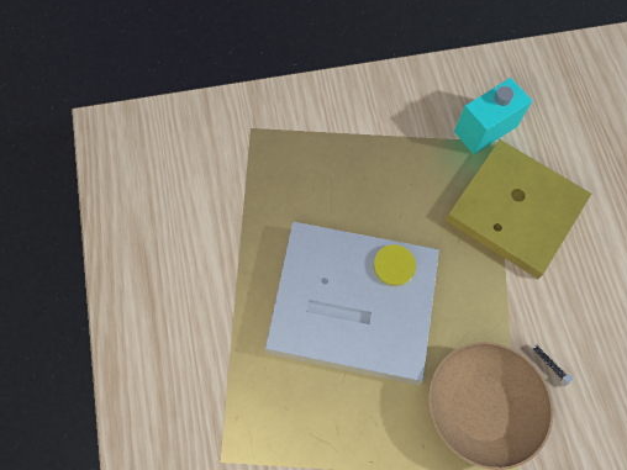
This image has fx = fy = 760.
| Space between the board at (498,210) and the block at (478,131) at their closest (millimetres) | 5 millimetres |
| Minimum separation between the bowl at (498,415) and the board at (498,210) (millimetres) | 93 millimetres |
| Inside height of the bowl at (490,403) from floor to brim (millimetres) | 27 millimetres |
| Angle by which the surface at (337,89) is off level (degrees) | 0 degrees |
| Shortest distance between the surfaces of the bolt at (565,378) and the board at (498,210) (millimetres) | 70 millimetres |
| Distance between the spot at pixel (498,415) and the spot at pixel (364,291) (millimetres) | 170 millimetres |
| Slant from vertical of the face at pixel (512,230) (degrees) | 90 degrees |
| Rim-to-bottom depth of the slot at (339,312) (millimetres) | 8 millimetres |
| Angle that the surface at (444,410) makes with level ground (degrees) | 38 degrees |
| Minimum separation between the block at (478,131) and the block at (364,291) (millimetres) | 132 millimetres |
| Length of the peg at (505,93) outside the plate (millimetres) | 12 millimetres |
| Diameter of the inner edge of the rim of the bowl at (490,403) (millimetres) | 110 millimetres |
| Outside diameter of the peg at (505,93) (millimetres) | 18 millimetres |
